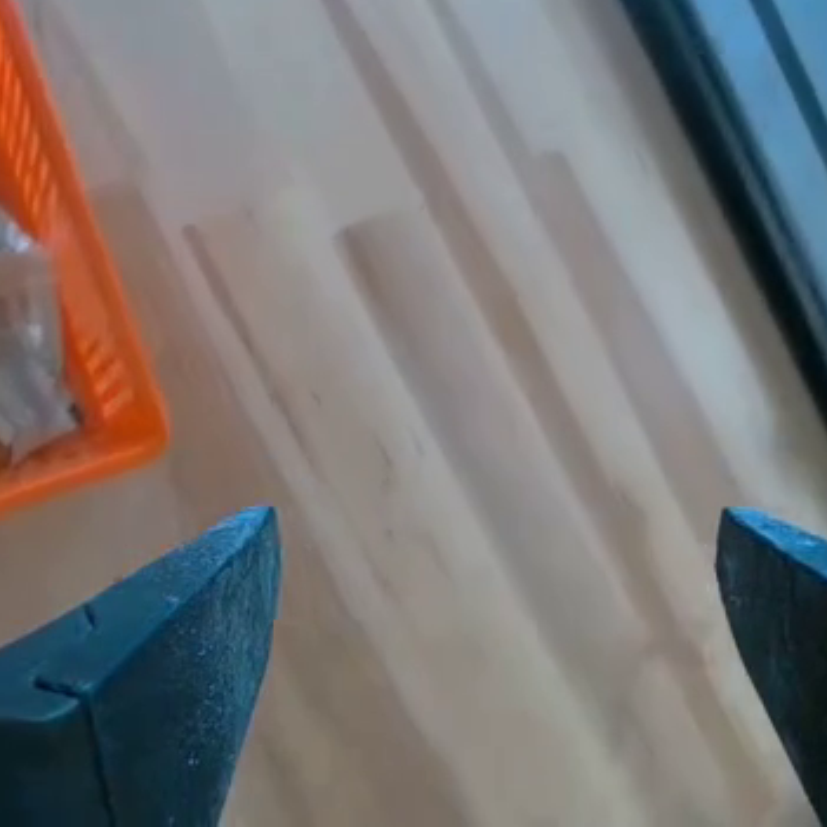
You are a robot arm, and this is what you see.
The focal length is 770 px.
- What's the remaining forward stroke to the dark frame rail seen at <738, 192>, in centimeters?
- It's 27.0 centimeters.
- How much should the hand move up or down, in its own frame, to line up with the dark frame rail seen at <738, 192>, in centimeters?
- Shift 2.4 centimeters up.
